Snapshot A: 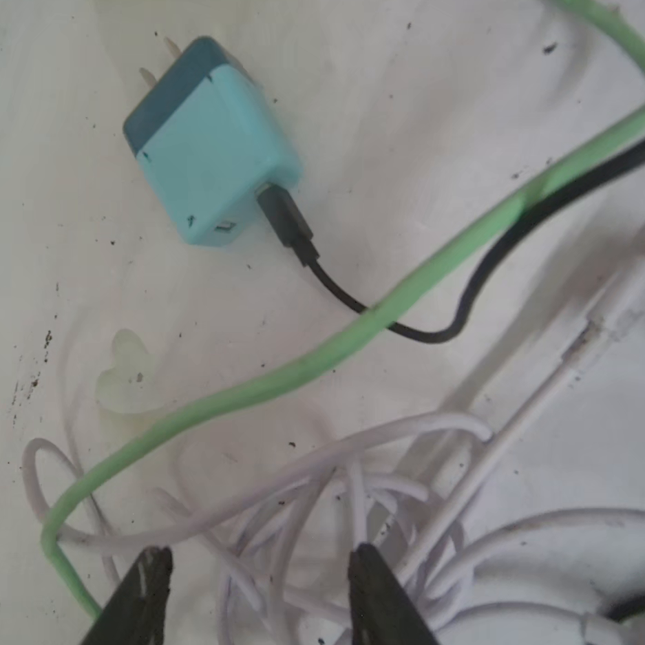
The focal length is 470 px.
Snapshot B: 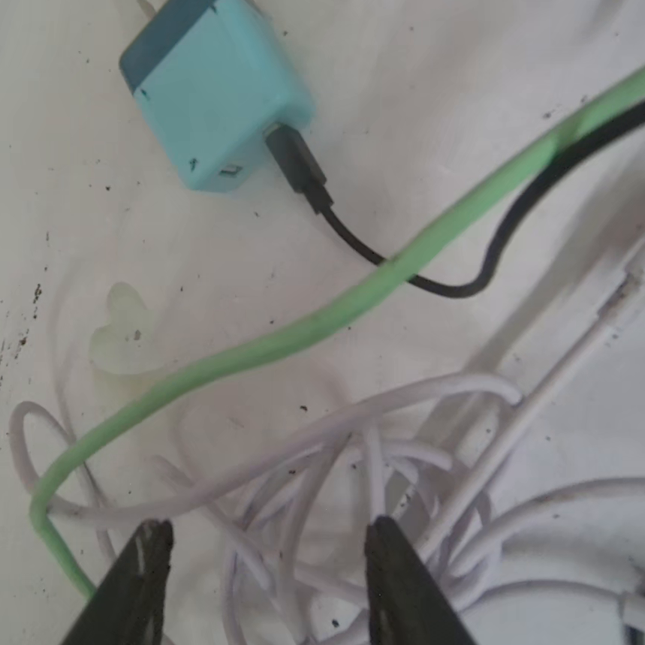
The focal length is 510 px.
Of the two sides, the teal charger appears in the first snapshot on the left.
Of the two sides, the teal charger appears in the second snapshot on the left.
